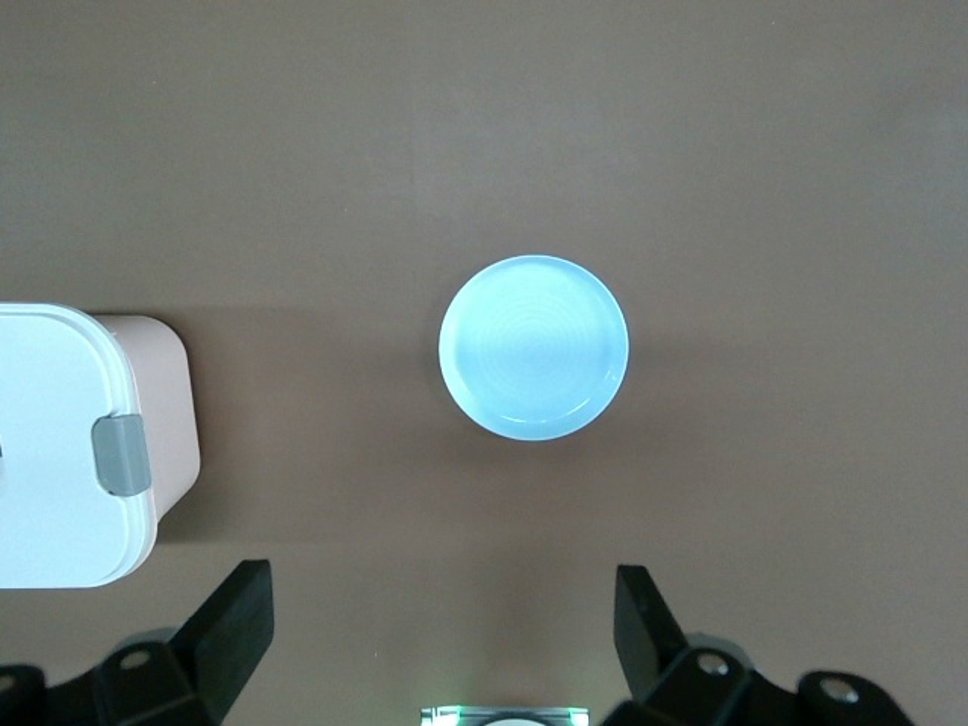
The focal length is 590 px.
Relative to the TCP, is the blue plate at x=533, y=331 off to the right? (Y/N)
Y.
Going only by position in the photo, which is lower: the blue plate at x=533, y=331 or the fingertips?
The fingertips.
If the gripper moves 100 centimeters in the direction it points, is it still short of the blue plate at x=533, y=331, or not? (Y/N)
N.
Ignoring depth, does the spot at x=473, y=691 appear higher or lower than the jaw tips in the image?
Lower.
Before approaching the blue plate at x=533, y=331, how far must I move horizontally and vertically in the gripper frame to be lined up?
Right by 5.9 centimeters, then up by 4.4 centimeters.
